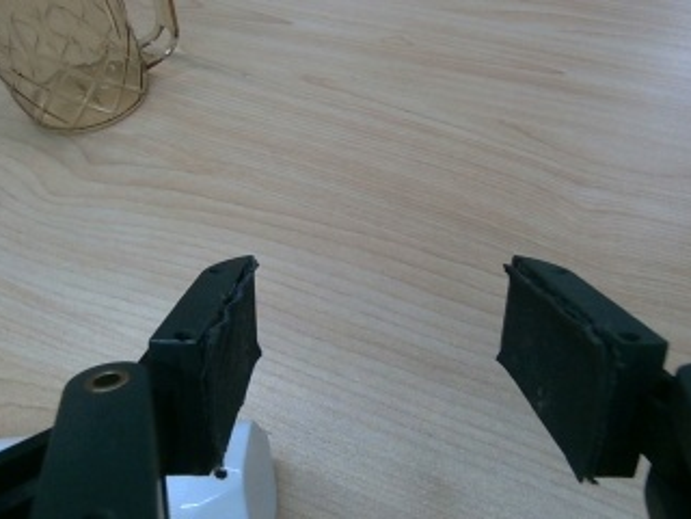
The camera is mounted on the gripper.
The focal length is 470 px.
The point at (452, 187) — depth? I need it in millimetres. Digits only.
222
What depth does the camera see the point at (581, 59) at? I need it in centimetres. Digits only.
28.0
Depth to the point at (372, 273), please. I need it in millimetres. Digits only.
195
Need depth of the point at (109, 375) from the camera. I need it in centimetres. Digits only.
6.9
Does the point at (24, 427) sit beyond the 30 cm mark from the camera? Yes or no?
No.
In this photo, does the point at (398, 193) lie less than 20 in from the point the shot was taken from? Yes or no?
Yes.
